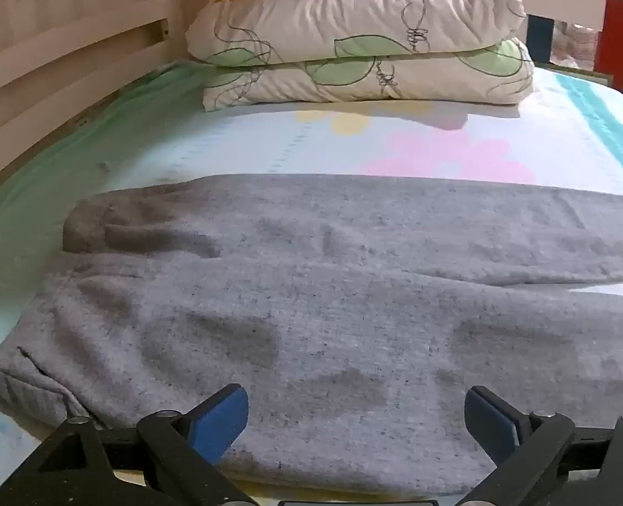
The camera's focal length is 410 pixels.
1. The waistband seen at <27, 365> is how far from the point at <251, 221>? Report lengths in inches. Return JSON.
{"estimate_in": 10.6}
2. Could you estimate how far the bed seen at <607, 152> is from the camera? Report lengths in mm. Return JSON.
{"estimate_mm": 555}
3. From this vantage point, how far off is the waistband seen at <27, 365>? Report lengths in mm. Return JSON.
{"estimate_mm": 286}
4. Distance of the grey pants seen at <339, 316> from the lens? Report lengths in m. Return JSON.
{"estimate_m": 0.318}
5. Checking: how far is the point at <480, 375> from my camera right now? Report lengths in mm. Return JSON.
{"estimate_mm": 275}
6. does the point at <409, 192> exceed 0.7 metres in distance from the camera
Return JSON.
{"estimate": false}
